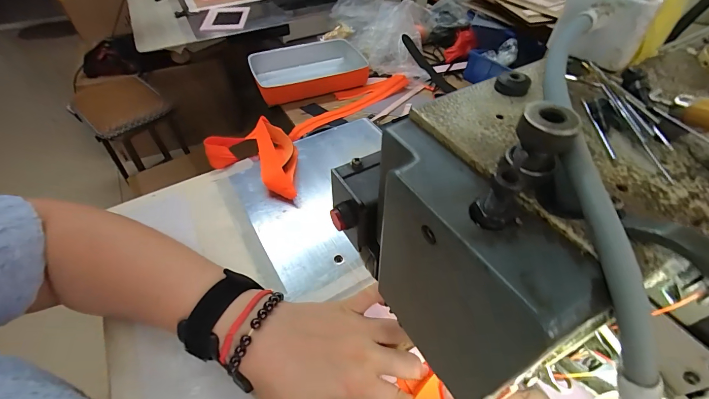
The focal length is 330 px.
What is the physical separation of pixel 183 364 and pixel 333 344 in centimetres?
15.7

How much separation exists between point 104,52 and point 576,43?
1751 millimetres

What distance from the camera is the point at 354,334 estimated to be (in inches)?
10.18

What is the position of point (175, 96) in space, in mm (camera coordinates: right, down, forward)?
(-850, -489, 1550)

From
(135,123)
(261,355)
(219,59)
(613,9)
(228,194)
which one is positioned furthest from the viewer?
(219,59)

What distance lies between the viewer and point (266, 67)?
0.83m

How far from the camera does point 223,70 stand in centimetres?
146.4

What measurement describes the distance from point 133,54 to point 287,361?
180.5 centimetres

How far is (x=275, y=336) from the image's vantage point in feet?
0.78

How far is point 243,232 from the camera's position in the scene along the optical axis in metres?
0.39

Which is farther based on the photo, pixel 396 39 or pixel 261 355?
pixel 396 39

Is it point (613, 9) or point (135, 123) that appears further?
point (135, 123)

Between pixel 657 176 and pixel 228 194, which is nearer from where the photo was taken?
pixel 657 176

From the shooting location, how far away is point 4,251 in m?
0.25

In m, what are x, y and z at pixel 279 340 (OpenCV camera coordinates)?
(-0.054, 0.102, 0.236)

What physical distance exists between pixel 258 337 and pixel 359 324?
0.260 feet

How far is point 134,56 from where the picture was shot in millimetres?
1517

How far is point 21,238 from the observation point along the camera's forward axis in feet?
0.84

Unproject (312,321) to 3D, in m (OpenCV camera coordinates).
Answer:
(-0.032, 0.094, 0.253)

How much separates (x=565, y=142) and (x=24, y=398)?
337 millimetres

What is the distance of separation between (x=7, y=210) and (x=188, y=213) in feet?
0.55

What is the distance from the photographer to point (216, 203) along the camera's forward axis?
42.3cm

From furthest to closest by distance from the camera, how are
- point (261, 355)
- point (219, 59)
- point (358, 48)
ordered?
point (219, 59) > point (358, 48) > point (261, 355)
